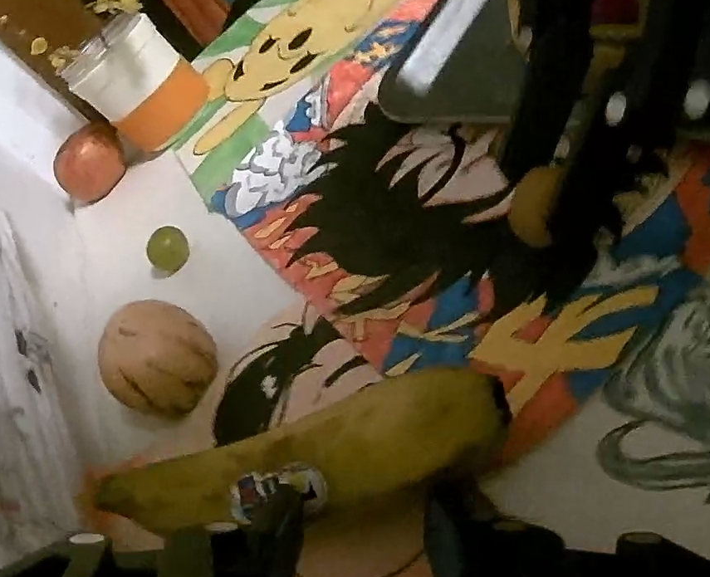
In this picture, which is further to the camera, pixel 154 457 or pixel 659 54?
pixel 154 457

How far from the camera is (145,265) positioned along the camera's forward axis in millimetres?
368

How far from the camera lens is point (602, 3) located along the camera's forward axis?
0.734 ft

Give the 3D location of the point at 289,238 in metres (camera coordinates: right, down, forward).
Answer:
(-0.031, -0.024, 0.291)

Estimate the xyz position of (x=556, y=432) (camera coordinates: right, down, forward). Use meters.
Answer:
(0.054, 0.038, 0.156)

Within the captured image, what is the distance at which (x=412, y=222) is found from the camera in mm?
248

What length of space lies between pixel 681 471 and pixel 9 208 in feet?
1.473

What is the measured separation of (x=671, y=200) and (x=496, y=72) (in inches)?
4.89

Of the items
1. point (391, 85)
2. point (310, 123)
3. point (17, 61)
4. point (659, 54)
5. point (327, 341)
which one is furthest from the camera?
point (17, 61)

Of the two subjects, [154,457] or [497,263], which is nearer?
[497,263]

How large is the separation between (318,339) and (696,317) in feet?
0.456

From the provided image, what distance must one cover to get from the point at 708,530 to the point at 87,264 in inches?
16.66

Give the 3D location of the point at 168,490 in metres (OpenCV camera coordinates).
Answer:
(-0.055, 0.058, 0.169)

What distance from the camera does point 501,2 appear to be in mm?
310

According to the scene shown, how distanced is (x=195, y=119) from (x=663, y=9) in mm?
413

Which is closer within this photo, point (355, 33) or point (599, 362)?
point (599, 362)

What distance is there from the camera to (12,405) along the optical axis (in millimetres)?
214

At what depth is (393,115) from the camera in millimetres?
286

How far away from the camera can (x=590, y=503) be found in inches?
5.47

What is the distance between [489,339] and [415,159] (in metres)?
0.112

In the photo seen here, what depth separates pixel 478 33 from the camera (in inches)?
11.97

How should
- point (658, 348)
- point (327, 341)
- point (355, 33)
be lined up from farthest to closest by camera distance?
point (355, 33) > point (327, 341) > point (658, 348)

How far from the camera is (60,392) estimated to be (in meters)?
0.291
